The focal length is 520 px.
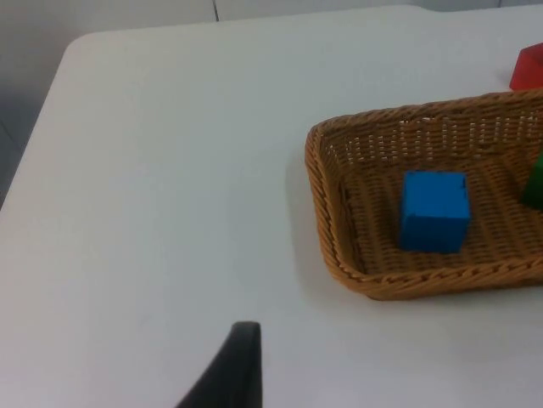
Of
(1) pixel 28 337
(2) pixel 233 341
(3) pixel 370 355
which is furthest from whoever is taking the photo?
(1) pixel 28 337

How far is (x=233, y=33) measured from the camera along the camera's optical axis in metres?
0.72

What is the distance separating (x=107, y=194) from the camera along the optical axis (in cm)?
54.6

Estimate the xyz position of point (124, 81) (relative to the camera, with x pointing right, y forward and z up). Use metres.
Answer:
(-0.193, 0.670, 0.169)

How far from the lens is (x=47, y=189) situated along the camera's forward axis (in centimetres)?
55.8

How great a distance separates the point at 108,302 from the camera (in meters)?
0.46

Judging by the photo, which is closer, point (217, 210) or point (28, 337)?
point (28, 337)

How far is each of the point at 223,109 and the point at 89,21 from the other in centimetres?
27.3

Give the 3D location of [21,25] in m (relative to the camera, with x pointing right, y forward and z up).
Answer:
(-0.356, 0.737, 0.265)

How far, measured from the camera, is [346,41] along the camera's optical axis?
2.249ft

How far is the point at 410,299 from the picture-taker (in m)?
0.44

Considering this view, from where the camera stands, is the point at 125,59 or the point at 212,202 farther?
the point at 125,59

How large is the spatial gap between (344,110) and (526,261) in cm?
28.5

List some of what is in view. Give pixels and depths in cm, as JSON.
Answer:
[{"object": "basket", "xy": [319, 182], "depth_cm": 44.8}, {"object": "blue cube", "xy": [435, 210], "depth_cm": 42.1}]

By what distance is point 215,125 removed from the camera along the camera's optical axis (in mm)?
602

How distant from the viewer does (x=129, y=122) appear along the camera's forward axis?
24.28 inches

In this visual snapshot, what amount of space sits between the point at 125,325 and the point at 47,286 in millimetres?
91

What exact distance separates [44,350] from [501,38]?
624 mm
